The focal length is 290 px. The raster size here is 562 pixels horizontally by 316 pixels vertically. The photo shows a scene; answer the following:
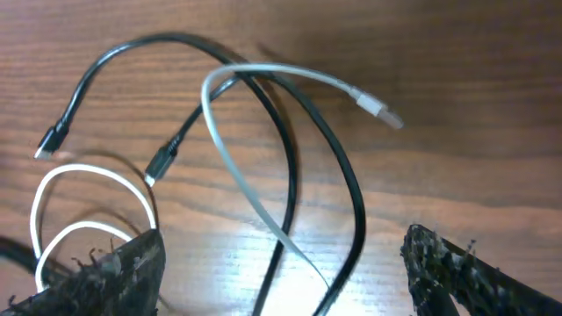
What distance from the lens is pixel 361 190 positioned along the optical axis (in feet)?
0.541

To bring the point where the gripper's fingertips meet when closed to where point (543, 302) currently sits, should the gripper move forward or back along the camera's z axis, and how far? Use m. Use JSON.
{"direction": "back", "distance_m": 0.039}

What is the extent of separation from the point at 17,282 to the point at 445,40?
13.51 inches

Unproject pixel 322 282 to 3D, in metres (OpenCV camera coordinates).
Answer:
(0.027, 0.076, 0.172)

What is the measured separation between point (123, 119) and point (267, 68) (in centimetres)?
10.7

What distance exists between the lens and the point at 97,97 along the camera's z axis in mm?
199

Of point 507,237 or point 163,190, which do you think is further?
point 163,190

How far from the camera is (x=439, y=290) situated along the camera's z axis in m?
0.084

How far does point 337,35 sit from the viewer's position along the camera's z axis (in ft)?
0.538

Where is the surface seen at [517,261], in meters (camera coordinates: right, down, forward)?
(0.127, 0.055, 0.150)

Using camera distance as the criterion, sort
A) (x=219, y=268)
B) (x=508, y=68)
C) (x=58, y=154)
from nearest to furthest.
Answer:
(x=508, y=68), (x=219, y=268), (x=58, y=154)

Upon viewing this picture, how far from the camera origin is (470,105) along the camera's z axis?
0.151 meters

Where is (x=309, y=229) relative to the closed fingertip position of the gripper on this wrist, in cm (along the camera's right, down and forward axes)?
(1.9, 0.9, 7.7)

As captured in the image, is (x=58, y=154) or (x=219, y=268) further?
(x=58, y=154)

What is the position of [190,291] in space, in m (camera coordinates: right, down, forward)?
(-0.059, 0.091, 0.190)

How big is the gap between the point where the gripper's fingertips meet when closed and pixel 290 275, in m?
0.090

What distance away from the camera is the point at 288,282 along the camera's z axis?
17.6 centimetres

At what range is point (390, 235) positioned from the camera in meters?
0.163

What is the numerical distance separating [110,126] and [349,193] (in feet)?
0.549

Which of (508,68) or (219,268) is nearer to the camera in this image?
(508,68)

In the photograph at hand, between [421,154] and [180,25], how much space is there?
168 mm

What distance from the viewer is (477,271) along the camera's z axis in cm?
7.0

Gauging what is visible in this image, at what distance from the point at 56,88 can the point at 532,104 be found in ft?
0.984

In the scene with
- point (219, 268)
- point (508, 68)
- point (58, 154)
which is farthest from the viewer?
point (58, 154)

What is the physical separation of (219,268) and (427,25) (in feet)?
0.622

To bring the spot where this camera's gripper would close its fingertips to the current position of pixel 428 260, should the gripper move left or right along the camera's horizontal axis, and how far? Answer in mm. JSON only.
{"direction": "right", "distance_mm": 49}

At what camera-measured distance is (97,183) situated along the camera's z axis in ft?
0.663
